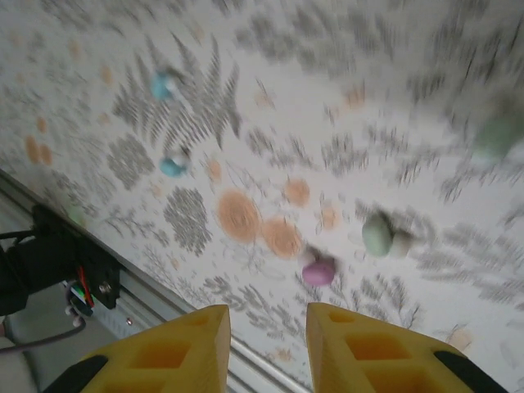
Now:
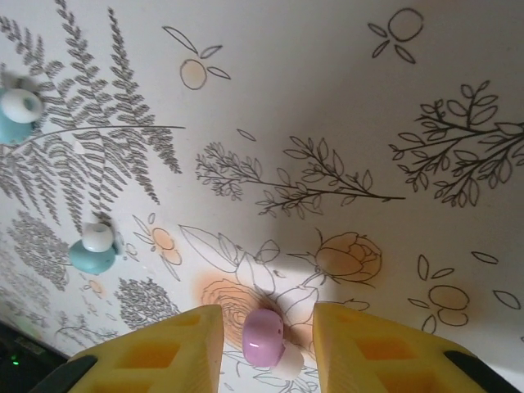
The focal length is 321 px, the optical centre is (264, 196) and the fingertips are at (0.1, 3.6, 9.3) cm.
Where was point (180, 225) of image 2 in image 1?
[227, 162]
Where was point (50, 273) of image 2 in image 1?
[125, 177]
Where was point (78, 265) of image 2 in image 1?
[164, 169]
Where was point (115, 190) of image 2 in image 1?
[200, 137]
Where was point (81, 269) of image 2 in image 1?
[164, 172]
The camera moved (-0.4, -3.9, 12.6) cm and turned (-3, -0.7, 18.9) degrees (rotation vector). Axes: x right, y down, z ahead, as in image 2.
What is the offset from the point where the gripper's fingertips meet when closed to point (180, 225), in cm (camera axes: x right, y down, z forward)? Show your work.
In image 1: (227, 162)
Lens distortion: small
With the camera's turn undone = (227, 162) rotated by (3, 0.7, -18.9) degrees = (219, 159)
Parallax in y = 159 - 225 = -66 px
Pixels from centre = 159 - 196 = -37 px
Depth = (focal length * move down - pixels from centre * move ahead) / parallax = (321 * (-3.9) - (-37) * 12.6) / (-66) = (-1251.9 - (-466.2)) / (-66) = -785.7 / (-66) = 11.9 cm
Right of the camera = (x - centre x) * depth / focal length = (180 - 264) * 11.9 / 321 = -3.1 cm
Down from the camera = (y - centre y) * depth / focal length = (225 - 196) * 11.9 / 321 = 1.1 cm
Offset = (right, down, depth) - fingertips = (-3.1, 1.1, 11.9) - (0.1, 3.6, 9.3) = (-3.2, -2.5, 2.6) cm
Between the fingers? no
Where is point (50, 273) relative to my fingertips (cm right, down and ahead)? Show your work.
In image 1: (125, 177)
Lens distortion: small
With the camera's turn undone = (125, 177) rotated by (3, 0.7, -18.9) degrees = (128, 206)
Parallax in x = 128 - 50 = 78 px
Pixels from centre = 128 - 264 = -136 px
Depth = (focal length * move right - pixels from centre * move ahead) / parallax = (321 * (-0.4) - (-136) * 12.6) / 78 = (-128.4 - (-1713.6)) / 78 = 1585.2 / 78 = 20.3 cm
Right of the camera ~ -13.7 cm
Down from the camera ~ 5.0 cm
Offset = (right, down, depth) - fingertips = (-13.7, 5.0, 20.3) - (0.1, 3.6, 9.3) = (-13.8, 1.4, 11.0) cm
Between the fingers? no
